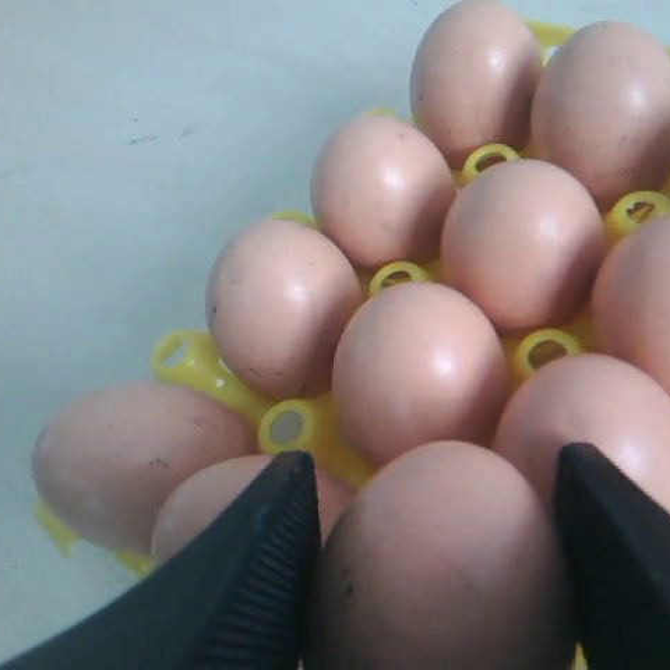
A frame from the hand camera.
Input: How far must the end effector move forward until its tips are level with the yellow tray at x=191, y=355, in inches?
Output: About 3 inches along the axis.
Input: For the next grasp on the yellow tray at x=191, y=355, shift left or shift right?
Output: Easy: left.
